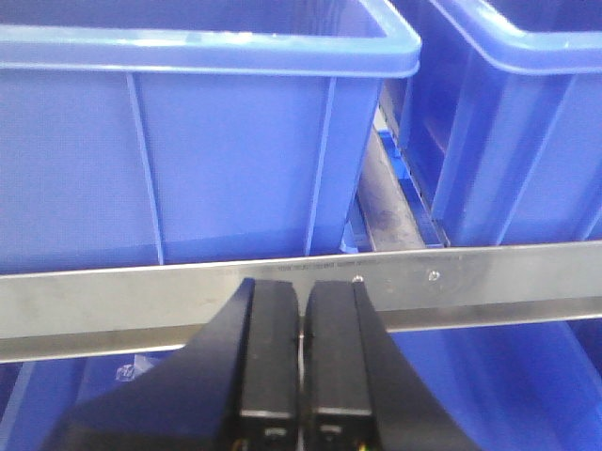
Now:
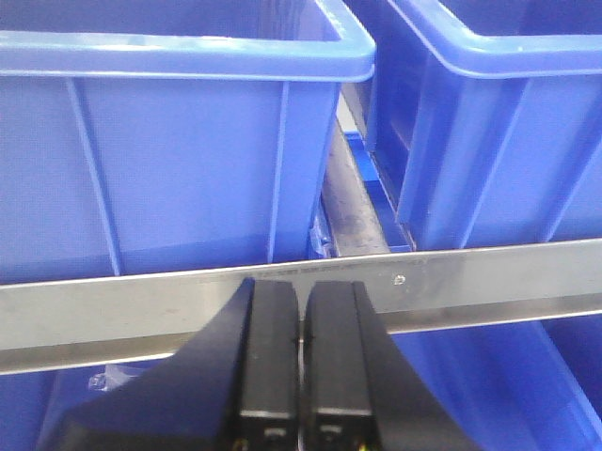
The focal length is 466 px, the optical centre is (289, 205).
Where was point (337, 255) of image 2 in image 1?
[372, 249]
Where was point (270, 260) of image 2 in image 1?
[307, 253]
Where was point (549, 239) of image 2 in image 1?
[585, 238]
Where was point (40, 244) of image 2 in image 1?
[92, 233]
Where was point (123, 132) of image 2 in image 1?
[176, 126]
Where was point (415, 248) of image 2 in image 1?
[449, 245]
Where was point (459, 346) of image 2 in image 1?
[483, 347]
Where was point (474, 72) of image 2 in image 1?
[518, 68]
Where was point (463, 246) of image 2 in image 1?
[498, 243]
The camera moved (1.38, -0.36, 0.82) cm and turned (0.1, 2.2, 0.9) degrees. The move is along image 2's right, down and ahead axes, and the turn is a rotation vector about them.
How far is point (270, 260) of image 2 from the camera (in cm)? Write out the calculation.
Match in image 1: (307, 253)
Lens distortion: small
Corrected for the turn = (307, 253) rotated by (-0.1, -2.2, -0.9) degrees = (290, 254)
Shift in x = 290 - 270 = 20 px
Pixels from centre = 290 - 289 = 1 px
Depth = (focal length * move right - pixels from centre * move ahead) / shift = (466 * 1.38 - 1 * 0.82) / 20 = (643.08 - 0.82) / 20 = 642.26 / 20 = 32.1 cm
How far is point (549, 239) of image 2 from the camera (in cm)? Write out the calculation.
Match in image 1: (585, 238)
Lens distortion: small
Corrected for the turn = (585, 238) rotated by (-0.1, -2.2, -0.9) degrees = (561, 234)
Shift in x = 561 - 549 = 12 px
Pixels from centre = 561 - 289 = 272 px
Depth = (focal length * move right - pixels from centre * move ahead) / shift = (466 * 1.38 - 272 * 0.82) / 12 = (643.08 - 223.04) / 12 = 420.04 / 12 = 35.0 cm
